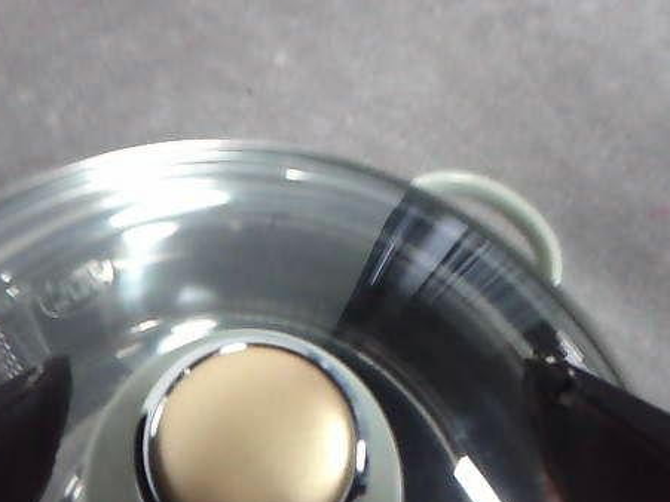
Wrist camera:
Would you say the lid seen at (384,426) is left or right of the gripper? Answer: Right
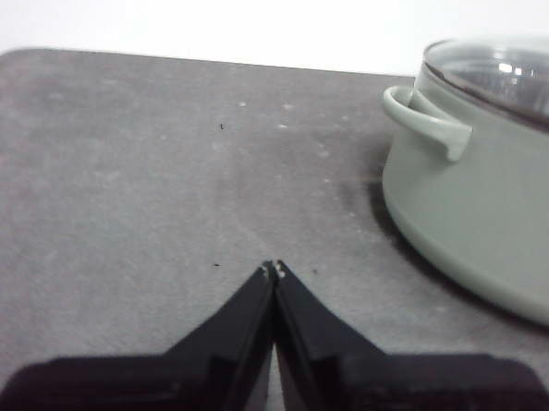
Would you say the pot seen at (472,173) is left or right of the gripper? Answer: Right
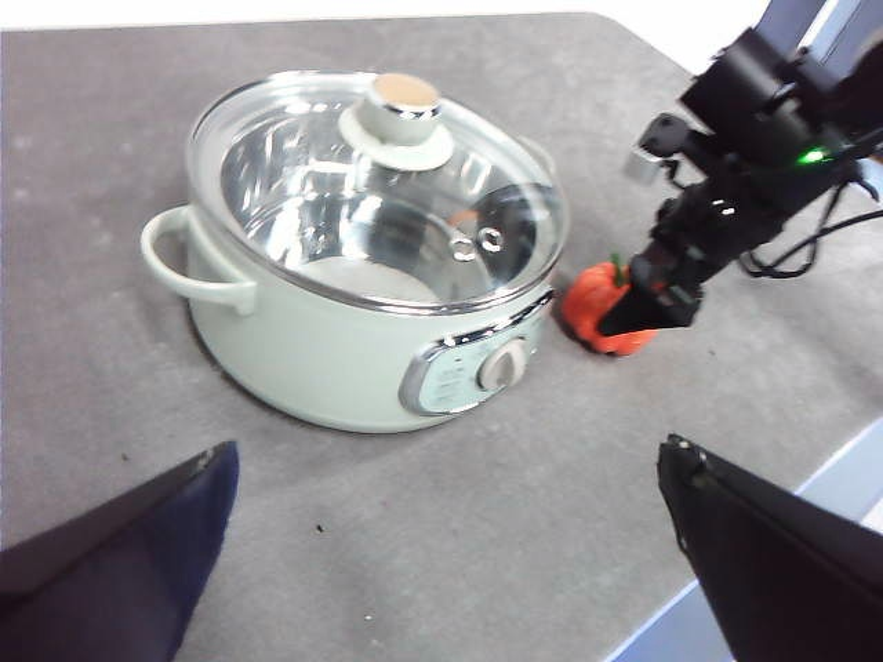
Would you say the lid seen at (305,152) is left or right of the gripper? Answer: Left
